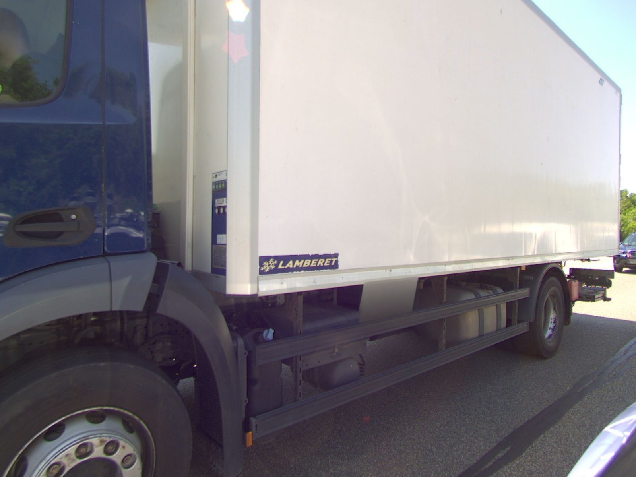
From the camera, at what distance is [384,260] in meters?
2.73

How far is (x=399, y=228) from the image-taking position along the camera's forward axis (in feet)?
9.35

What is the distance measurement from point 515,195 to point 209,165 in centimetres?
316

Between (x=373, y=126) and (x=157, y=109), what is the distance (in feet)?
4.51

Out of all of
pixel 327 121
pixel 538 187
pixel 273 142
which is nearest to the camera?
pixel 273 142

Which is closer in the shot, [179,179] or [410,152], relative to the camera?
[179,179]

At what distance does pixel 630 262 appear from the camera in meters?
16.3

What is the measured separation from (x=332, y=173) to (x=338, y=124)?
0.29 metres

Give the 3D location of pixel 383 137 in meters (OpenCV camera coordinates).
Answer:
(0.45, -0.66, 2.71)

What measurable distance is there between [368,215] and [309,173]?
2.04 feet

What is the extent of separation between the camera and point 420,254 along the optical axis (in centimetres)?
298

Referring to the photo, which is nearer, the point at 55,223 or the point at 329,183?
the point at 55,223

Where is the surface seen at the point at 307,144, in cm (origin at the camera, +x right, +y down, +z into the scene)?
(-6, -51, 223)

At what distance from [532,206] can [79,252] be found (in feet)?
14.1

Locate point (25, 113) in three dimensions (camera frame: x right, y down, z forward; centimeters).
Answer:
(-111, -46, 145)

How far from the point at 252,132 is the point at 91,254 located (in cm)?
95

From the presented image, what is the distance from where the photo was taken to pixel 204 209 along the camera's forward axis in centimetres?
242

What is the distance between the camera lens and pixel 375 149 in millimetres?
2662

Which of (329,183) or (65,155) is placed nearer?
(65,155)

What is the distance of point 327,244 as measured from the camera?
237 cm

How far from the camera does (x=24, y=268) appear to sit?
145cm

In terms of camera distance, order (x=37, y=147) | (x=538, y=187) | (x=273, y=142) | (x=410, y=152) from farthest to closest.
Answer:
(x=538, y=187)
(x=410, y=152)
(x=273, y=142)
(x=37, y=147)

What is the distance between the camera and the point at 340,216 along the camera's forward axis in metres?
2.43
